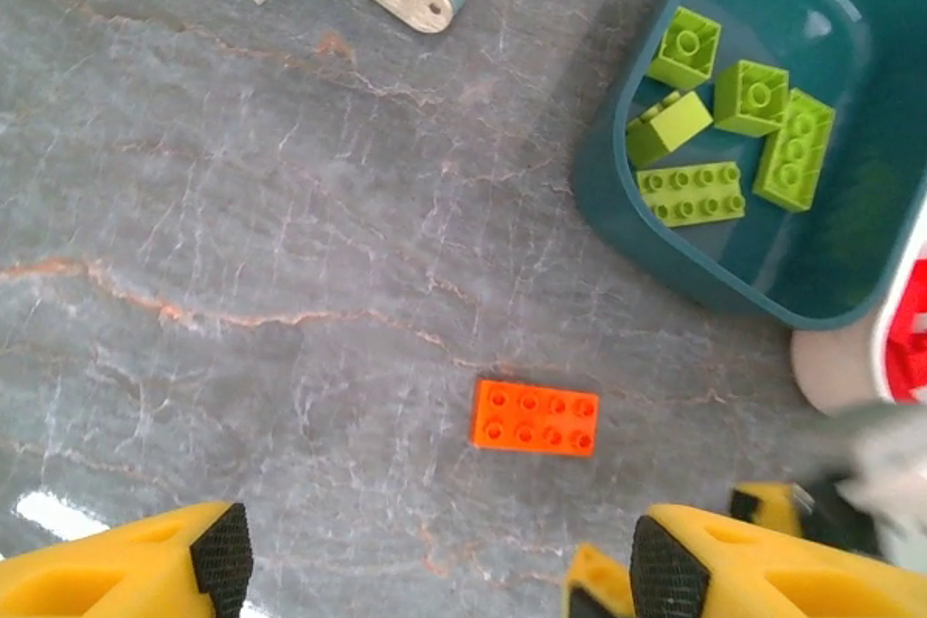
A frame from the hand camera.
Q1. What lateral and vertical jog brings the TCP onto the line toward the smooth rectangular lime lego seen at x=794, y=151?
(1) right: 20.4 centimetres; up: 0.0 centimetres
(2) left: 20.4 centimetres; up: 0.0 centimetres
A1. 1

Q2. my fingertips and the orange brick seen at x=519, y=415, less than 30 centimetres apart?
(1) No
(2) Yes
A2. 2

